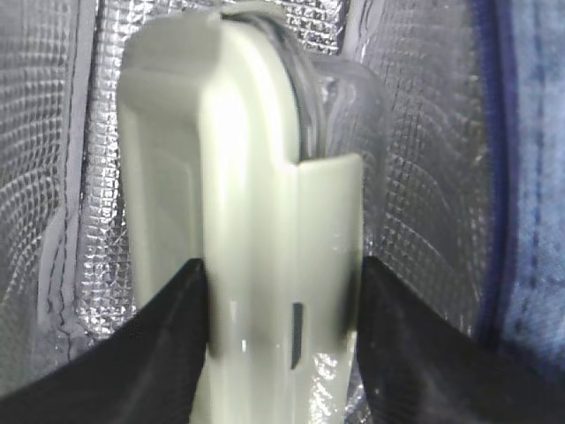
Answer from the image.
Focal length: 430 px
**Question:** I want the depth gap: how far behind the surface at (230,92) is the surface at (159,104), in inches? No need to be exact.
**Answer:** approx. 1in

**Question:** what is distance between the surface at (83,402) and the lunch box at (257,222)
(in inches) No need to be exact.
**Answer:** approx. 2in

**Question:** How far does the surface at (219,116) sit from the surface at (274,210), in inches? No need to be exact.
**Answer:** approx. 1in

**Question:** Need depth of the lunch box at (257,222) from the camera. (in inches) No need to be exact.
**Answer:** approx. 4in

